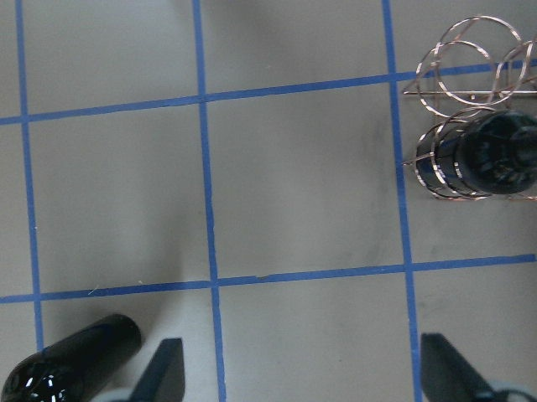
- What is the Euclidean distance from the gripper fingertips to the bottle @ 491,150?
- 24.1cm
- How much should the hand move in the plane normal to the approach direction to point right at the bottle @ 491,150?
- 16.3cm right; 8.5cm up
